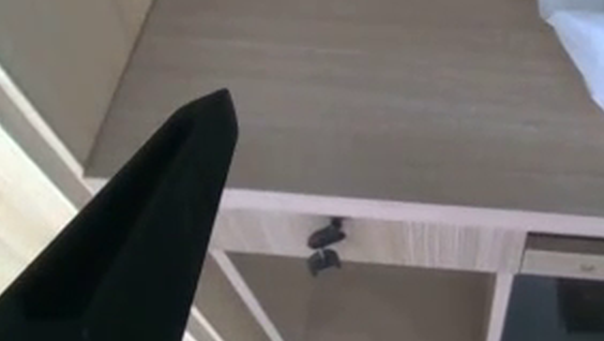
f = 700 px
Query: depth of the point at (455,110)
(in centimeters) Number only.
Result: 52.6
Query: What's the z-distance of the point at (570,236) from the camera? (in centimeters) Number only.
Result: 56.5
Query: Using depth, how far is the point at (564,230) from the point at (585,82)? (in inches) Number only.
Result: 4.8
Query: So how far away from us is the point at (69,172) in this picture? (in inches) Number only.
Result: 21.4
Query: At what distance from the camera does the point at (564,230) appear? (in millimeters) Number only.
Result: 481
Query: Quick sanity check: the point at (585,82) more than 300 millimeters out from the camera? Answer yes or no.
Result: yes
